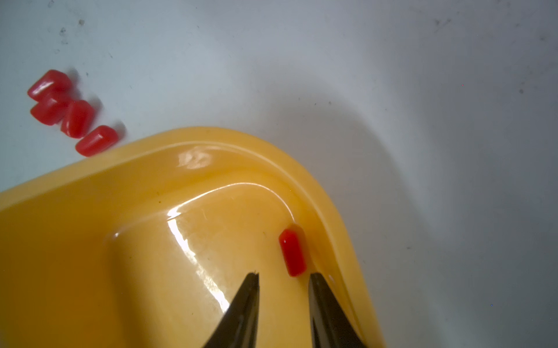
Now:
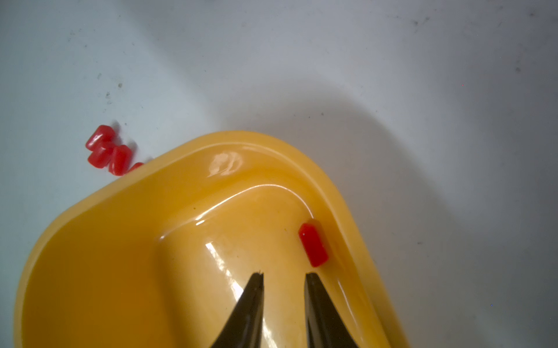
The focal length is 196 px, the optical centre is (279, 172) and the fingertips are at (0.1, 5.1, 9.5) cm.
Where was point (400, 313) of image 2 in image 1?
[381, 317]
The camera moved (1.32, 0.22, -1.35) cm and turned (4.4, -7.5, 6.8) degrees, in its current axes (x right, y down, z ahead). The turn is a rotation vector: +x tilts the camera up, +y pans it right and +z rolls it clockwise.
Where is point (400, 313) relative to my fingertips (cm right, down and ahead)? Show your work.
In image 1: (381, 317)
Lens distortion: small
Without the rotation = (381, 317) rotated by (-4.4, 7.5, -6.8) degrees = (445, 340)
Disparity in x = 445 - 400 = 45 px
Pixels from centre = 445 - 279 = 166 px
Depth = (focal length * move right - pixels from centre * move ahead) / disparity = (196 * 1.32 - 166 * (-1.35)) / 45 = (258.72 - (-224.1)) / 45 = 482.82 / 45 = 10.7 cm
Right of the camera ≈ 6.6 cm
Down from the camera ≈ 7.2 cm
From the fingertips = (right, down, depth) - fingertips = (6.6, 7.2, 10.7) - (0.1, 5.1, 9.5) = (6.5, 2.1, 1.2) cm
Between the fingers? no
